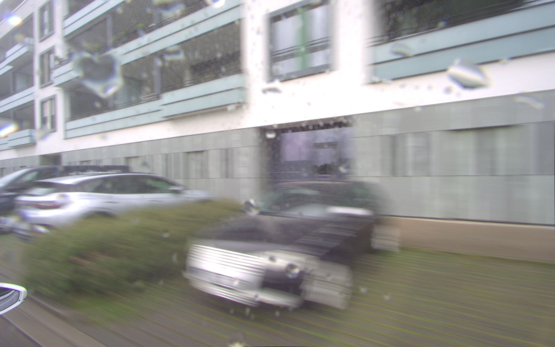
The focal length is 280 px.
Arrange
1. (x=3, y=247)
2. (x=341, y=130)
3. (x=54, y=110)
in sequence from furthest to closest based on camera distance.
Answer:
(x=54, y=110), (x=341, y=130), (x=3, y=247)

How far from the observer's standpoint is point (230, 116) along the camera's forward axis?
40.2 feet

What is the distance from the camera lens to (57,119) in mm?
21339

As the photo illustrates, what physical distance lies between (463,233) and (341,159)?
4945 millimetres

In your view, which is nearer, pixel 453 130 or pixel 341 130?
pixel 453 130

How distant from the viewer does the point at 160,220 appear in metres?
4.75

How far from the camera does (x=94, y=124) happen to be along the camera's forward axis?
1865 cm

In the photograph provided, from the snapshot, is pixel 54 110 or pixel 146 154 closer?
pixel 146 154

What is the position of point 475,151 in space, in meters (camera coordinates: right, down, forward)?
(5.45, -0.73, 7.83)

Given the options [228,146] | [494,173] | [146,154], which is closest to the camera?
[494,173]

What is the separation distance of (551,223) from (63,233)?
1016 centimetres

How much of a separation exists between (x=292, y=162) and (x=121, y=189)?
6701 mm

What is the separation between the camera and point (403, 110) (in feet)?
28.2

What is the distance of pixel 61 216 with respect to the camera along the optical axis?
525 centimetres

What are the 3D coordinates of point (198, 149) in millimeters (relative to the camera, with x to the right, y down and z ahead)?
(-3730, -1334, 13374)

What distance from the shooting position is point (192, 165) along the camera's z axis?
13.8 meters

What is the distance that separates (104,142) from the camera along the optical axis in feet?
58.7

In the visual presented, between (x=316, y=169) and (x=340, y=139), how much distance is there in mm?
1447

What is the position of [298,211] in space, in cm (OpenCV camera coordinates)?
(38, 58, 527)

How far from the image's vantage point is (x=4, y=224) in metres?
8.08

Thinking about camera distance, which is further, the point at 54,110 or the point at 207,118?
the point at 54,110

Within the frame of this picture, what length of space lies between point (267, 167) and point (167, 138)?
591 cm

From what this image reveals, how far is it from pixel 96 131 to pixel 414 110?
62.1 feet
